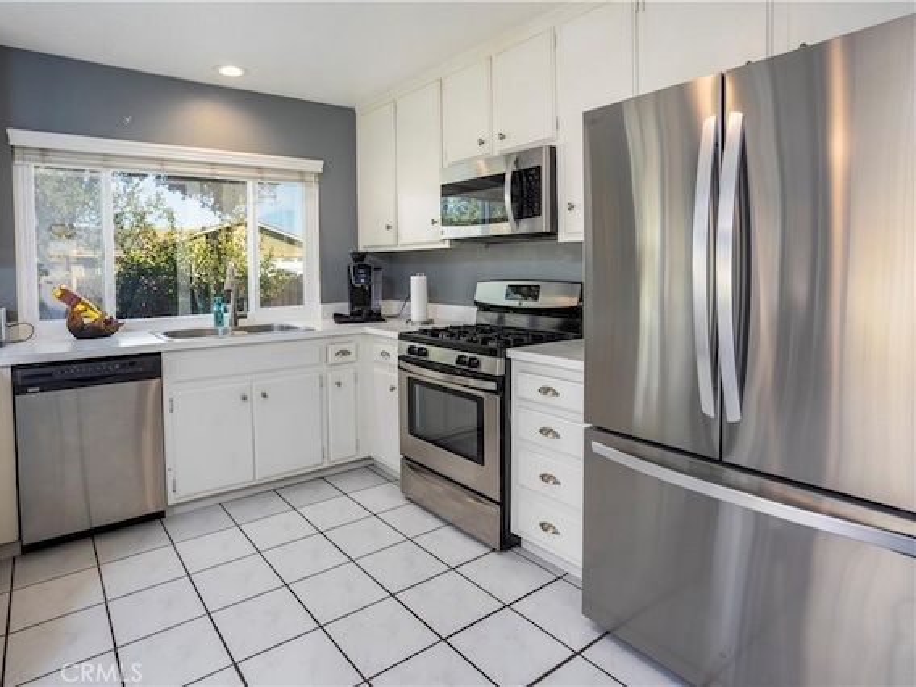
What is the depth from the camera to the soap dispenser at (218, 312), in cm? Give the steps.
Edges: (219, 294), (219, 329)
True size parallel to the image plane ~ 20.5 cm
Size in pixels = 329 - 294 = 35 px
Focal length ~ 570 px
Depth = focal length * true size / size in pixels = 570 * 20.5 / 35 = 333.9 cm
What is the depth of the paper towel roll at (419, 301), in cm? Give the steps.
Edges: (419, 272), (419, 323)
True size parallel to the image plane ~ 31.1 cm
Size in pixels = 323 - 272 = 51 px
Depth = focal length * true size / size in pixels = 570 * 31.1 / 51 = 347.6 cm
